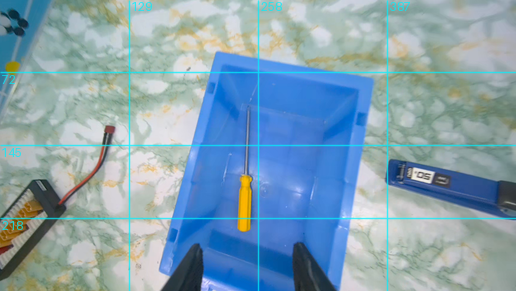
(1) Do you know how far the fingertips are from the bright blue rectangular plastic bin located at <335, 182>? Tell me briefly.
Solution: The fingertips are 136 mm from the bright blue rectangular plastic bin located at <335, 182>.
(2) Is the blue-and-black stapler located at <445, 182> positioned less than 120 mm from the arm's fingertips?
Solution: No
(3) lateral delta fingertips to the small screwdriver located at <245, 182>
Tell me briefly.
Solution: Around 10 mm right.
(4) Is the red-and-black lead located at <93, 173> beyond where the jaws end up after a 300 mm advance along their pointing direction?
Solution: No
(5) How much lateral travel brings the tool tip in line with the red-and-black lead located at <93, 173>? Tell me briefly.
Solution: Something like 230 mm left.
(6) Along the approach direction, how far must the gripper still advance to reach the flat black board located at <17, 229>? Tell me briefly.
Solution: Roughly 165 mm.
